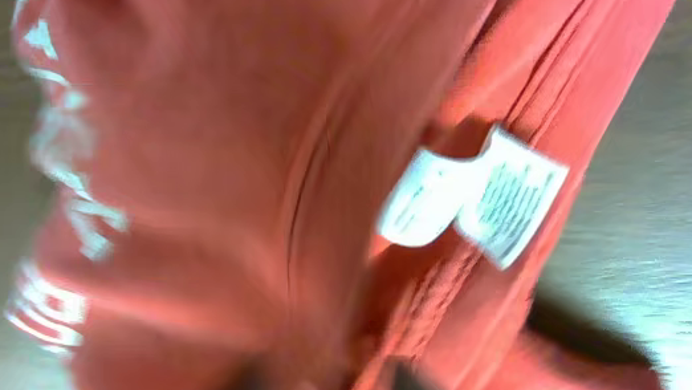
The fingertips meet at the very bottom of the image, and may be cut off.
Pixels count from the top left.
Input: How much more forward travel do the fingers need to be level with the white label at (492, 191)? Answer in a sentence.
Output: Counting only the direction the gripper points, the white label at (492, 191) is ahead of the jaw tips by 4.0 cm.
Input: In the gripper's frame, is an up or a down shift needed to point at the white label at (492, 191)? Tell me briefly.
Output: The gripper should go up.
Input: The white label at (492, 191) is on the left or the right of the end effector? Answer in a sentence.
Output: Horizontally, the white label at (492, 191) is offset from the gripper to the right.
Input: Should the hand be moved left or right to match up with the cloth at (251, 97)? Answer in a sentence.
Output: Relative to my fingers, the cloth at (251, 97) is on my left.
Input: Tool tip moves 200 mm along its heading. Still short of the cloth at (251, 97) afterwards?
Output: no
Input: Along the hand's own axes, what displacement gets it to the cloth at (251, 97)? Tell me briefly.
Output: Move 2.7 cm left, 4.5 cm up and 9.1 cm forward.
